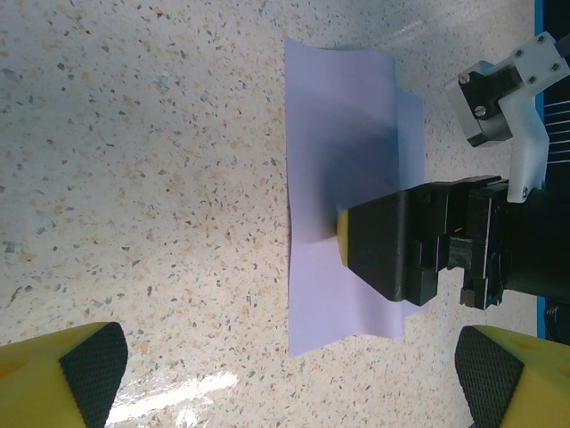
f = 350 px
**Question:** Between the paper near column 343, row 134 and the spot at pixel column 187, row 92, which is further from where the shot was taken?
**Answer:** The paper near column 343, row 134

**Question:** Report the depth value at the spot at pixel column 338, row 244.
**Answer:** Around 21.7 centimetres

**Question:** Quick one: depth of the spot at pixel column 435, row 46?
**Answer:** Around 34.6 centimetres

**Question:** how much further back is the spot at pixel column 274, row 284 compared to the spot at pixel column 109, row 283
**Answer:** Around 5.9 centimetres

**Question:** Distance, the paper near column 343, row 134 to the spot at pixel column 260, row 215?
**Answer:** Around 9.4 centimetres

**Question:** From the spot at pixel column 267, row 144, how far is the spot at pixel column 435, row 46?
**Answer:** Around 25.2 centimetres

